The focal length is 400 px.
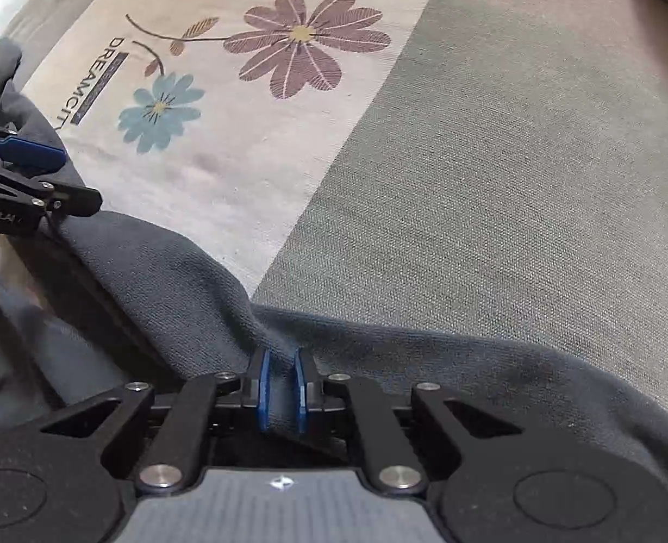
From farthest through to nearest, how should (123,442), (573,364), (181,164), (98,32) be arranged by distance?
(98,32) → (181,164) → (573,364) → (123,442)

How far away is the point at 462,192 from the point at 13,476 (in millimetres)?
206

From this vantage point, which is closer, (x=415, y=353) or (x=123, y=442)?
(x=123, y=442)

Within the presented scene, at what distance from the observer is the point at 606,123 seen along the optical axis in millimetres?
186

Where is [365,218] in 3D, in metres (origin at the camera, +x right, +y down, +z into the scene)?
(0.016, -0.027, 0.204)

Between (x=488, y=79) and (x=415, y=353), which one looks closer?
(x=415, y=353)

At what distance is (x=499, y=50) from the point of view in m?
0.209

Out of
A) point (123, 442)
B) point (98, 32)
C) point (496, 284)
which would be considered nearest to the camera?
point (123, 442)

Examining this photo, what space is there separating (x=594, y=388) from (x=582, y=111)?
15.4 centimetres

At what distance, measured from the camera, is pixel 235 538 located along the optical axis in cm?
4.5

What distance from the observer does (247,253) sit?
21.3cm

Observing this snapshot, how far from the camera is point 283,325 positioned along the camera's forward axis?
0.160 meters

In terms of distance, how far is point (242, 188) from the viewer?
0.225 m

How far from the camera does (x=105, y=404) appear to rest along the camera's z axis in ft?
0.251

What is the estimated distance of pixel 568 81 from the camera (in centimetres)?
19.6

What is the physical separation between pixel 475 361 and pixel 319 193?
0.386ft

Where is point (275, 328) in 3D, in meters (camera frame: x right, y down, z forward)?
(-0.023, 0.023, 0.159)

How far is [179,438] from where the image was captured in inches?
2.60

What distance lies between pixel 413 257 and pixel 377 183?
1.72 inches

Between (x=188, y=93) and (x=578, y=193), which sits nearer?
(x=578, y=193)

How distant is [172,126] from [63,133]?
122 millimetres

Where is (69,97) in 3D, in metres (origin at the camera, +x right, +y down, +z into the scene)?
(-0.234, -0.159, 0.282)

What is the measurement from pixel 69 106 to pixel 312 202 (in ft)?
0.828
